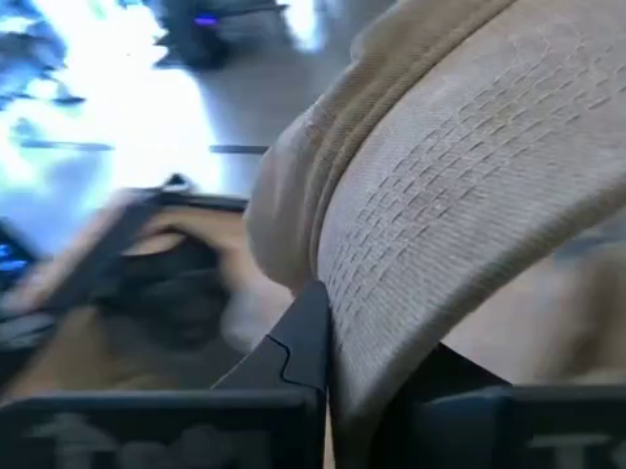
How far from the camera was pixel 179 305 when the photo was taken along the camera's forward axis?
613 millimetres

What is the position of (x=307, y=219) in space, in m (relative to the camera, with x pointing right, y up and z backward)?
(-0.002, 0.004, -0.126)

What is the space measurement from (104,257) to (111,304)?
0.12m

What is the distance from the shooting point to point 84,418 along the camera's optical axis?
0.03 metres

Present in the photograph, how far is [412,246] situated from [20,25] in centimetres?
436.3

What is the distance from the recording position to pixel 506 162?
70 millimetres

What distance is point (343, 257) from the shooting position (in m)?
0.09

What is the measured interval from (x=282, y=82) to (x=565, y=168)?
294.1cm

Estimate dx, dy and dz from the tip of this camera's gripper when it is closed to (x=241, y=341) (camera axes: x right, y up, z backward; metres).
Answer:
(-0.098, -0.118, -0.427)

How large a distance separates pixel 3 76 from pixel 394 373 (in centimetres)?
424.8

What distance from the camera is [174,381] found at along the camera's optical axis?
53.2 cm

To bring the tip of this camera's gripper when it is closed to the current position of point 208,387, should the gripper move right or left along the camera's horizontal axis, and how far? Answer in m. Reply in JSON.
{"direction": "left", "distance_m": 0.135}

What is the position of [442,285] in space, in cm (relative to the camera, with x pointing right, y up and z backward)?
(2.0, -0.8, -6.7)

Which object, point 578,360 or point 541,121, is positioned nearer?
point 541,121

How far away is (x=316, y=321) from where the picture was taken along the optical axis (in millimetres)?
81

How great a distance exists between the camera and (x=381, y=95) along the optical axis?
10.8cm

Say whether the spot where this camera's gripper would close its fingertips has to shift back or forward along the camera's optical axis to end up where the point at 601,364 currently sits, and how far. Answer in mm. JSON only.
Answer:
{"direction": "forward", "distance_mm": 276}

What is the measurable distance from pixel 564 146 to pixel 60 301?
803mm

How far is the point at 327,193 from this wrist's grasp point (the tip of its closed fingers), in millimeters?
31

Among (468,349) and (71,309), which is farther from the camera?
(71,309)

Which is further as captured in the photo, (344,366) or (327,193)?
(327,193)

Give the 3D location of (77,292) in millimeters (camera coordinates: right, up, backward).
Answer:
(-401, -99, -708)

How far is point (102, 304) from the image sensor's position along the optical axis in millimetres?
671

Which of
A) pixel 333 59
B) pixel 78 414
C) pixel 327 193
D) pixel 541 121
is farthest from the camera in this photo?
pixel 333 59

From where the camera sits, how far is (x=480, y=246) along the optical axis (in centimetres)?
6.6

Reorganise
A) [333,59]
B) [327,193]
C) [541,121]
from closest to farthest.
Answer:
[541,121] < [327,193] < [333,59]
